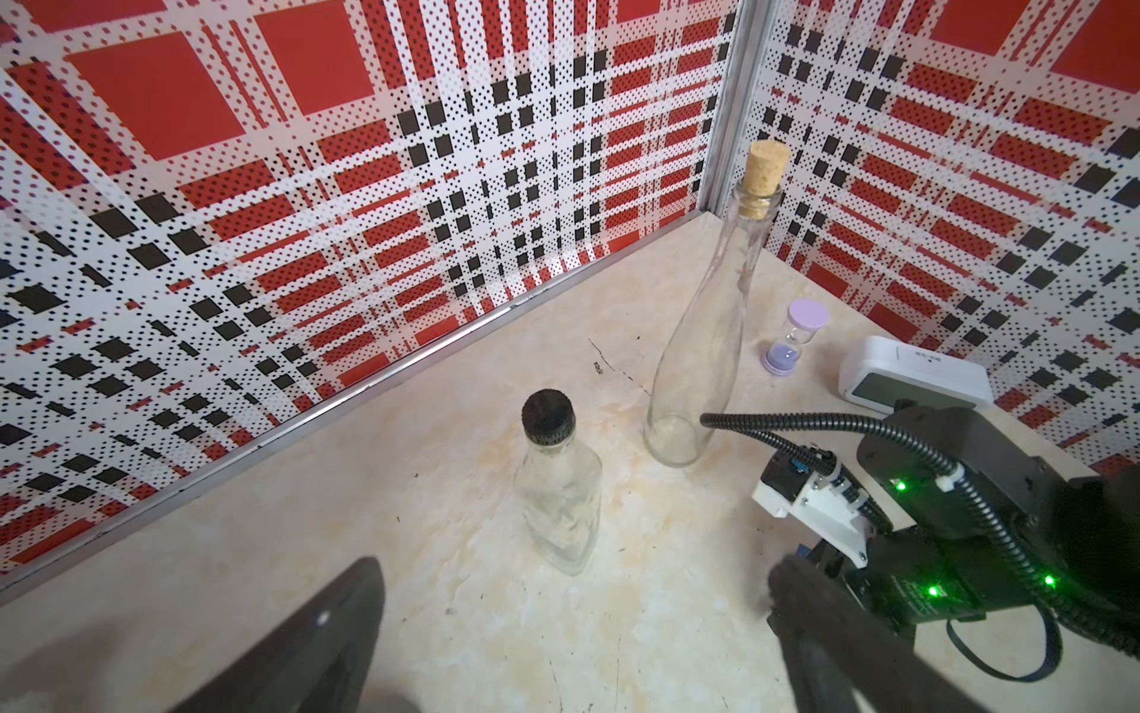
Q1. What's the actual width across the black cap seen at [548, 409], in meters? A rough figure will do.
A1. 0.03 m

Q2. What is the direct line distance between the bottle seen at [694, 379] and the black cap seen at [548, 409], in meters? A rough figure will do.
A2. 0.19 m

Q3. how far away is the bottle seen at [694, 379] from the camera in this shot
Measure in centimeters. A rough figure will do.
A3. 36 cm

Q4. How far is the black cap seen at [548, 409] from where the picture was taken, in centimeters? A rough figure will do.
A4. 22 cm

